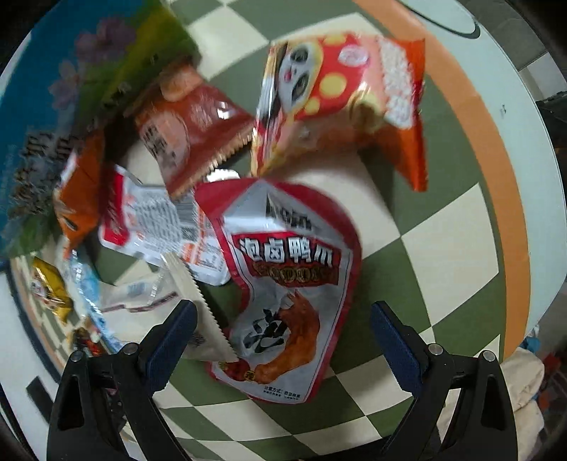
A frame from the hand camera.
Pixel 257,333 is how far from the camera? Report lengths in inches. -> 5.1 inches.
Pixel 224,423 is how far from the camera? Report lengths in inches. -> 6.3 inches.
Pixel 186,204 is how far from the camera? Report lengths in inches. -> 4.7 inches.
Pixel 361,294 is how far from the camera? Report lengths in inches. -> 4.6 inches.
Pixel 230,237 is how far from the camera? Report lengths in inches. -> 4.6 inches.
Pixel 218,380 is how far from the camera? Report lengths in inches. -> 5.6 inches.
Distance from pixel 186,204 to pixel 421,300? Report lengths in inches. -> 6.0 inches.
